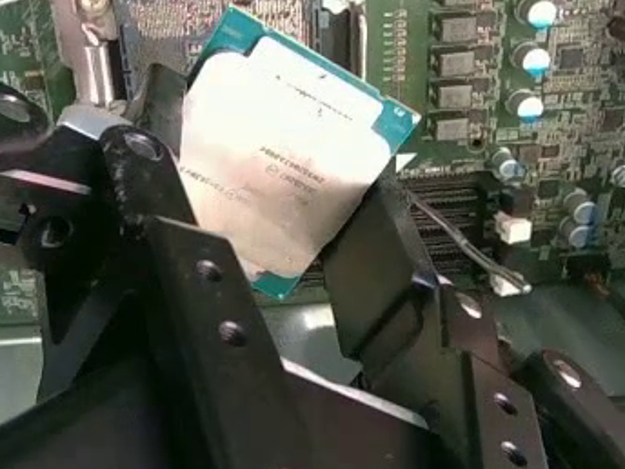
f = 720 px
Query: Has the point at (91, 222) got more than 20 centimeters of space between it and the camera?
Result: no
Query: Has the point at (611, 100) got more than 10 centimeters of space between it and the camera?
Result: yes
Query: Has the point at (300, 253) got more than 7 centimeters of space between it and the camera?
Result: yes
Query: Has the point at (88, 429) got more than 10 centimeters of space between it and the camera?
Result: no
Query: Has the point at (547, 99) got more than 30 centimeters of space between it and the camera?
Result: no
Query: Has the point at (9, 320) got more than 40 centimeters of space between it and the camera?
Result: no
